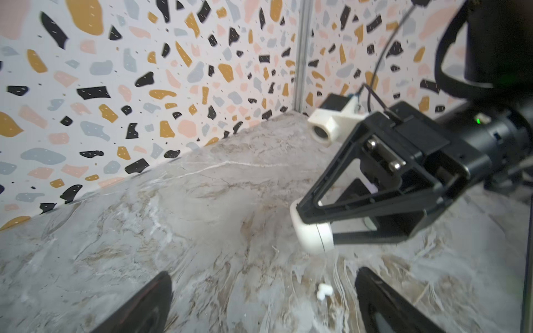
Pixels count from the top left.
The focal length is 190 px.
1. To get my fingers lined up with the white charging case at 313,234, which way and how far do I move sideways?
1.5 inches right
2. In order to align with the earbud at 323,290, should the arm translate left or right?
right
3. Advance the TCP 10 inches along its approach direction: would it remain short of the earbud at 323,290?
no
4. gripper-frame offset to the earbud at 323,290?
3.8 inches right, 7.4 inches down and 4.7 inches forward
